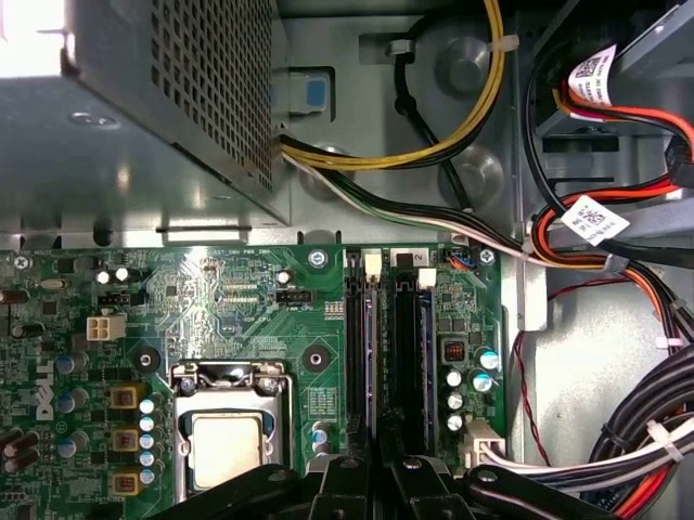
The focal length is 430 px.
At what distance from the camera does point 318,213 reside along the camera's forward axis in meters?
0.197

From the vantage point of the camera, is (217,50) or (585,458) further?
(585,458)

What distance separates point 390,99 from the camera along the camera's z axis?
19.7 cm

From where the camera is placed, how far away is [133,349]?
187mm

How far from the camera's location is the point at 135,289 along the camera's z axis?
0.620ft

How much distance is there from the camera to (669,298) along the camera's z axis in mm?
151

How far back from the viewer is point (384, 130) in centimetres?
19.7

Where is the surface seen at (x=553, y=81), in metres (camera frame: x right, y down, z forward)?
(0.072, -0.064, 0.148)

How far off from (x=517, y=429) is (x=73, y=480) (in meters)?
0.197

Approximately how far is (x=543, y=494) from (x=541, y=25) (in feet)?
0.623

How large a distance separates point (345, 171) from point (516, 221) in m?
0.080

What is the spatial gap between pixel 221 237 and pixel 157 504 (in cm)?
11.9

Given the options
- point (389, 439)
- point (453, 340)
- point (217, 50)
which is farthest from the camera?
point (453, 340)

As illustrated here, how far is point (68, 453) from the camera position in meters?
0.184

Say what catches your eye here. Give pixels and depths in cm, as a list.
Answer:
- processor socket (222, 439): 18.0 cm
- green motherboard (218, 294): 18.7 cm

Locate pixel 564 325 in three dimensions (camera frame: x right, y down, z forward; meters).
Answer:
(0.101, 0.027, 0.196)

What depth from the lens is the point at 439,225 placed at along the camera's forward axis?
18.3cm

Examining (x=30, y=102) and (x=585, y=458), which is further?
(x=585, y=458)
